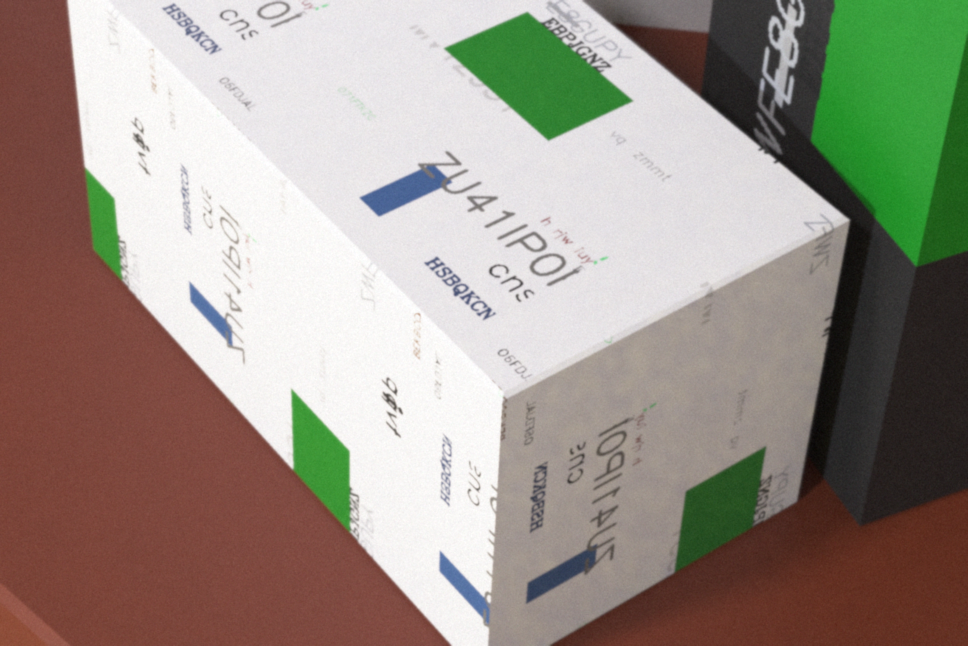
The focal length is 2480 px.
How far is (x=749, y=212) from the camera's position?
424mm

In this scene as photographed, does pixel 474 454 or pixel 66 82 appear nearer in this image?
pixel 474 454

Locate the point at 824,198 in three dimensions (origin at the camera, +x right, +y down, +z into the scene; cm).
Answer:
(6.2, -2.2, 44.8)

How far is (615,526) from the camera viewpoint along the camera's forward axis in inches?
17.25

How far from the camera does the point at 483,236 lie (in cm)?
41.7

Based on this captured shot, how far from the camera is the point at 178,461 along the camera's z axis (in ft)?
1.571

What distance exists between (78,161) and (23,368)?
6.3 cm

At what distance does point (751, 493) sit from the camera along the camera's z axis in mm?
463

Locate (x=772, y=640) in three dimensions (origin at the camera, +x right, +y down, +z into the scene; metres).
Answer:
(0.053, 0.058, 0.453)

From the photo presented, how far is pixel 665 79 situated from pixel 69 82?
16.8 cm

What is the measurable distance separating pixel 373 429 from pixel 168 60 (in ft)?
0.252

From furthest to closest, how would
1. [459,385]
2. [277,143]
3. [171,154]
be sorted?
1. [171,154]
2. [277,143]
3. [459,385]

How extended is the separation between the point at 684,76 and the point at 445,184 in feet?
0.507

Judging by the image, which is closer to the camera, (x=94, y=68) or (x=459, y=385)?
(x=459, y=385)

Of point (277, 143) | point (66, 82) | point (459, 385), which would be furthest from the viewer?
point (66, 82)

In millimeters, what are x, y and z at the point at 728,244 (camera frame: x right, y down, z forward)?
(41, -13, 418)

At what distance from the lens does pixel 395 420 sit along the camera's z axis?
1.406 feet

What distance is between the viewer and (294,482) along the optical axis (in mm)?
476

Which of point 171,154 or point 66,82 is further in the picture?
point 66,82

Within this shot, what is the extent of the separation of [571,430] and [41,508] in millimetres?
116

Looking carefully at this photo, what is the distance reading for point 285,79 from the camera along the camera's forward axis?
0.445 m

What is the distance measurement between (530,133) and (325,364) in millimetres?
55

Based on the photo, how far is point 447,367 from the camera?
40.3 cm
